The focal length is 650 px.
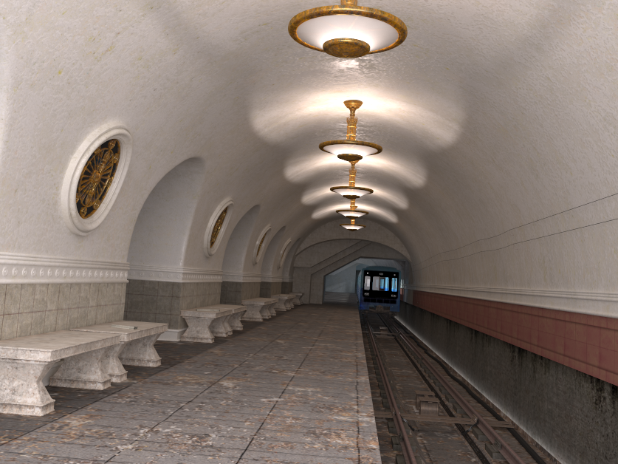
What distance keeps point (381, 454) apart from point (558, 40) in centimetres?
553

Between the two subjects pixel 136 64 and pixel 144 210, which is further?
pixel 144 210

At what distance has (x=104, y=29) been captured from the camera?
533 centimetres

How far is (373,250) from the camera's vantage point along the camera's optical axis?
31786 mm

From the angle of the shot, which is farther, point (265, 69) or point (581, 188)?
point (265, 69)

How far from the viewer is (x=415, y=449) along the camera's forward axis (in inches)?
345

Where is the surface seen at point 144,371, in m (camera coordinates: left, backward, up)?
(1.89, -7.54, -1.59)

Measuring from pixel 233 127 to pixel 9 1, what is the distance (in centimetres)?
552

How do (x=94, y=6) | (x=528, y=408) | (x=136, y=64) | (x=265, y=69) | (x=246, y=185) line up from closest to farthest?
(x=94, y=6), (x=136, y=64), (x=265, y=69), (x=528, y=408), (x=246, y=185)

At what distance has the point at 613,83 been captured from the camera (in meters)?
5.48

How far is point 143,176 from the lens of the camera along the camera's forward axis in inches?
319

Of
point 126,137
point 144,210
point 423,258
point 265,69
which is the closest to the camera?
point 126,137

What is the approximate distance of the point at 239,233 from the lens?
55.4 feet

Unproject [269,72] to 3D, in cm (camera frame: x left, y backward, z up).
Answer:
(51, -834, 205)

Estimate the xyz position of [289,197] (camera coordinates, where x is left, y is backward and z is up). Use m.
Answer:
(0.55, -17.94, 0.94)

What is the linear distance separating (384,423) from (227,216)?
5125 millimetres

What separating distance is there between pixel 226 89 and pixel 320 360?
4.08m

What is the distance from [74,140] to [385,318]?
1410 inches

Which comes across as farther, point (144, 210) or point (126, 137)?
point (144, 210)

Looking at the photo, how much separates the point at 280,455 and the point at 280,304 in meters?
18.7

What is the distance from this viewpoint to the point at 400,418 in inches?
385

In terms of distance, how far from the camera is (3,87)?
15.6ft

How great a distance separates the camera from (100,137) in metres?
6.35
